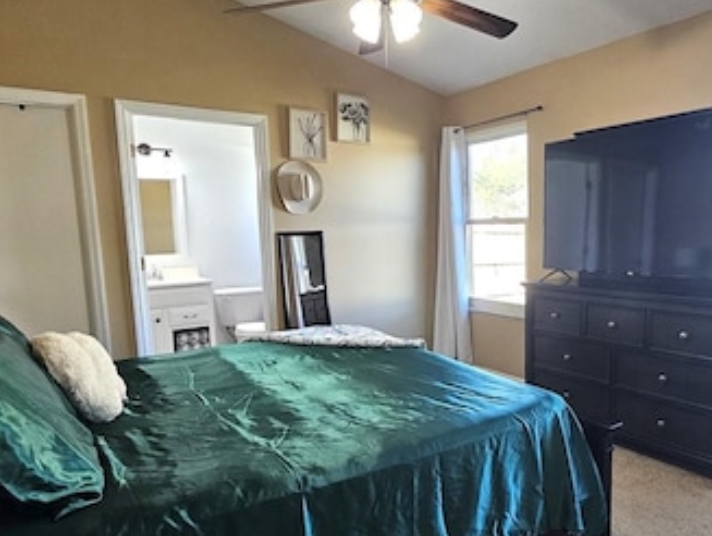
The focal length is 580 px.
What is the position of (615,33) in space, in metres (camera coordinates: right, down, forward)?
(1.64, -1.47, 3.51)

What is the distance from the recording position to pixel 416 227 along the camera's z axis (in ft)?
17.0

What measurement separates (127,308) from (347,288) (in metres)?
1.57

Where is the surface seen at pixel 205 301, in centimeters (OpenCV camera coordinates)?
(-119, 30, 525)

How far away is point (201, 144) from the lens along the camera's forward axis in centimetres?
569

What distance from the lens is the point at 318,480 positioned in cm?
157

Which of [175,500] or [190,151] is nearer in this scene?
[175,500]

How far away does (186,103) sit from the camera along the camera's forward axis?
433 centimetres

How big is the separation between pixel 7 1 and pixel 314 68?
72.0 inches

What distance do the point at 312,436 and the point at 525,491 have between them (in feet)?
2.40

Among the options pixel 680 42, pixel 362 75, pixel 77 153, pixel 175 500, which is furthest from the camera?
pixel 362 75

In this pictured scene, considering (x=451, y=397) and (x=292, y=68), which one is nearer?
(x=451, y=397)

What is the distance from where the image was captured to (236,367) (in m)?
2.79

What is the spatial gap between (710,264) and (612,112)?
4.33ft

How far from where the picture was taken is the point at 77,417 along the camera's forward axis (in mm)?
2032

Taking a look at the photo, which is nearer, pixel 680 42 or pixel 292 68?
pixel 680 42

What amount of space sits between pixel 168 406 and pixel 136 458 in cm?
53

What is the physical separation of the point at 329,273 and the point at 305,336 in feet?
5.13

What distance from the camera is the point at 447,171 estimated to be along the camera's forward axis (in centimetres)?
498

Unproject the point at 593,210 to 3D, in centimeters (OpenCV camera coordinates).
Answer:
(149, -36, 345)

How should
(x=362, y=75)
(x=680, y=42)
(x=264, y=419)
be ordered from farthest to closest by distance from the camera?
(x=362, y=75) > (x=680, y=42) > (x=264, y=419)

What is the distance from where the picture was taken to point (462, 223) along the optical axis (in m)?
4.98

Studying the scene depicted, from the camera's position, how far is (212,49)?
4.40m
